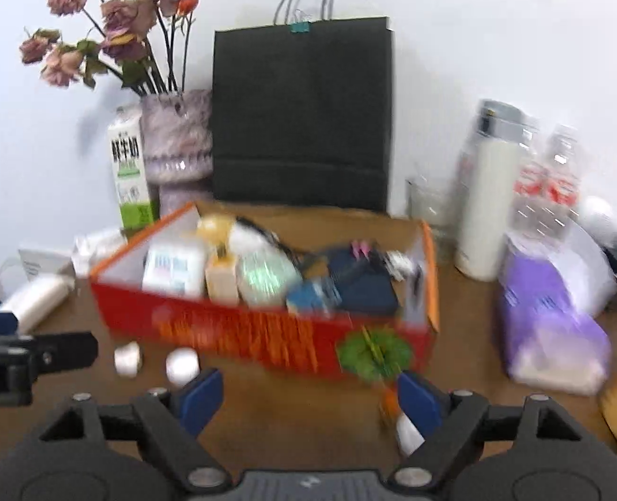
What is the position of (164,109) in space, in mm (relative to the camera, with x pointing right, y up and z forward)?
(-212, 214, 462)

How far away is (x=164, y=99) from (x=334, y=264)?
0.343m

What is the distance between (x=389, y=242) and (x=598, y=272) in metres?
0.256

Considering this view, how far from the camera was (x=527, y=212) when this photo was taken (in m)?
0.445

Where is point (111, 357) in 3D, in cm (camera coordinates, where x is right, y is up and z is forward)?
(-19.5, -10.0, 29.5)

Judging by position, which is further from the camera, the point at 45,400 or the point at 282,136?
the point at 282,136

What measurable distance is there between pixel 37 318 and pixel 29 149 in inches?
28.80

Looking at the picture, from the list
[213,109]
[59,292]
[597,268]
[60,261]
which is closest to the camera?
[597,268]

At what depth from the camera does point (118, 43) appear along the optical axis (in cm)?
35.1

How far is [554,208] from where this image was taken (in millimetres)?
423

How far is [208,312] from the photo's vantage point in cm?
26.9

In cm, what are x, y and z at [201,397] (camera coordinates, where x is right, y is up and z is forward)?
(-3.8, -5.0, 11.0)

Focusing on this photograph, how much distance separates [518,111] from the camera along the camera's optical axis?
13.03 inches

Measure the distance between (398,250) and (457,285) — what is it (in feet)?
0.285

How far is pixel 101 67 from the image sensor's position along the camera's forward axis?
426mm

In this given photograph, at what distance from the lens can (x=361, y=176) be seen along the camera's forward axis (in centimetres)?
43.7

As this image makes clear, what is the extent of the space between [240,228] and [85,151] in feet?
1.808

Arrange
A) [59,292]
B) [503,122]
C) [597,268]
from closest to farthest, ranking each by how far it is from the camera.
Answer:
1. [597,268]
2. [503,122]
3. [59,292]

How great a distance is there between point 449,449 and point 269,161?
0.449 m

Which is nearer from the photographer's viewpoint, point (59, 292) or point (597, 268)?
point (597, 268)

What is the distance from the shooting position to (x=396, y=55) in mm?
454

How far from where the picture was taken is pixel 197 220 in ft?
1.601

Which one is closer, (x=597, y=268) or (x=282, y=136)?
(x=597, y=268)
